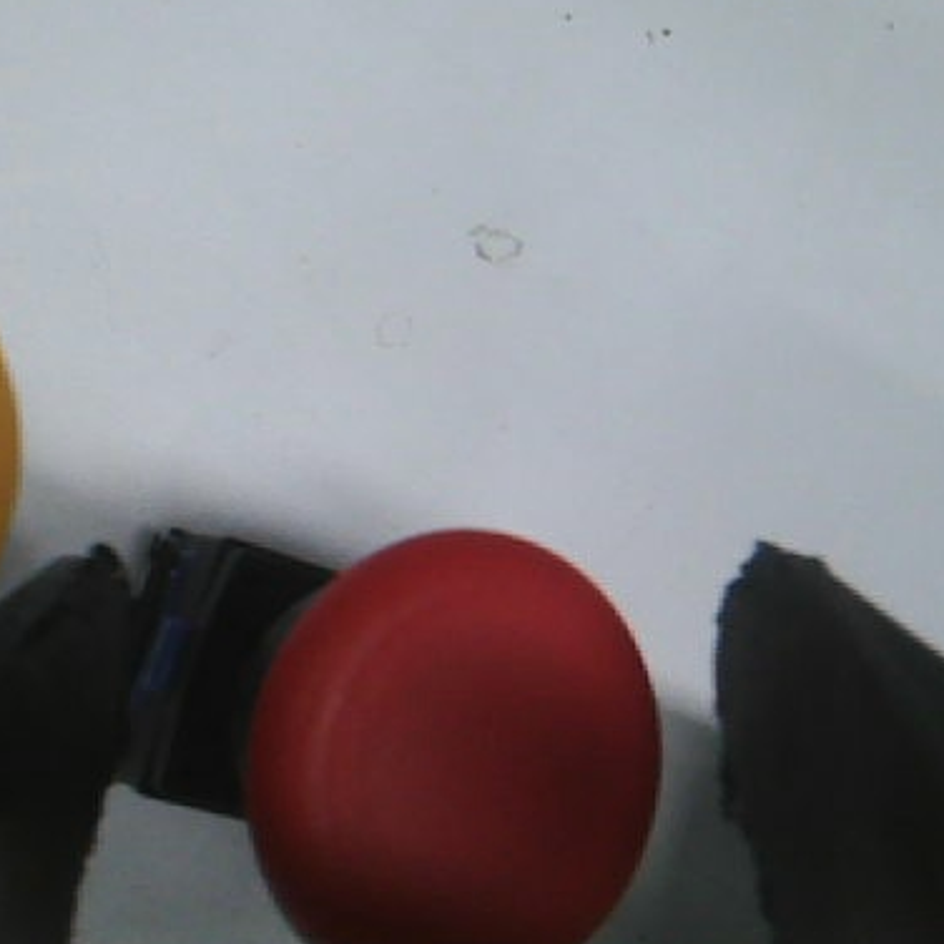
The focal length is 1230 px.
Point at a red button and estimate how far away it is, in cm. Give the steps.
Position in the image: (458, 741)
Edges: (249, 765), (659, 765)
Apparent span = 659 - 249 = 410 px
Physical span ≈ 3.8 cm
Distance from the camera = focal length × physical span / apparent span = 1230 × 3.8 / 410 = 11.4 cm
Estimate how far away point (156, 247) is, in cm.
17.7
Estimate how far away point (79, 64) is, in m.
0.18
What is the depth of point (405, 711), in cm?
10.5
